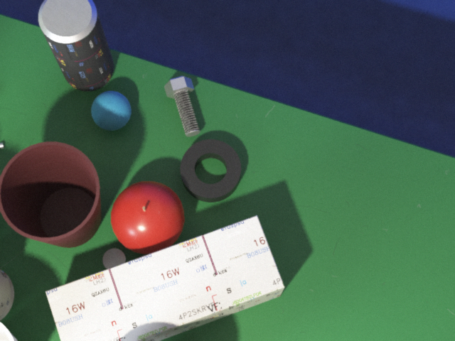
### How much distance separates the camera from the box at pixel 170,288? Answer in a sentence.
The depth at the box at pixel 170,288 is 79.6 cm.

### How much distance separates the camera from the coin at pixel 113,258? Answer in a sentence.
The depth at the coin at pixel 113,258 is 87.1 cm.

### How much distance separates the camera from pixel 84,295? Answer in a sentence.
The depth at pixel 84,295 is 79.4 cm.

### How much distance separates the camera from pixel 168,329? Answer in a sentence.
The depth at pixel 168,329 is 79.0 cm.

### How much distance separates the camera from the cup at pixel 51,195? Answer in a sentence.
The depth at the cup at pixel 51,195 is 88.6 cm.

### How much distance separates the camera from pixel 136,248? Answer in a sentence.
The depth at pixel 136,248 is 83.2 cm.

